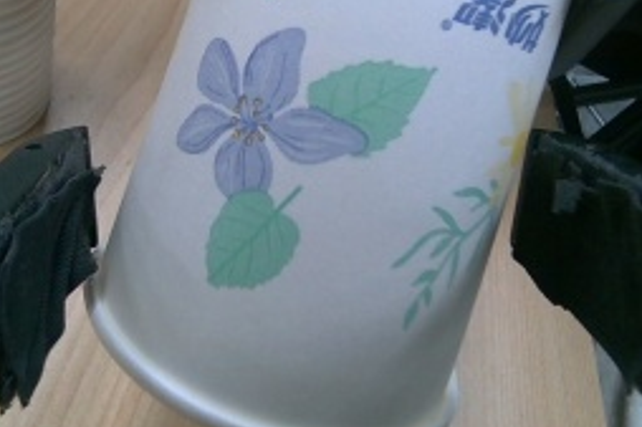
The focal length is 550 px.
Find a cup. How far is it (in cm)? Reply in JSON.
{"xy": [334, 162], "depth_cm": 7.8}
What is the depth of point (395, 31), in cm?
7.5
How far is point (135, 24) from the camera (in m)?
0.281
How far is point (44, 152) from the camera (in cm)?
8.5
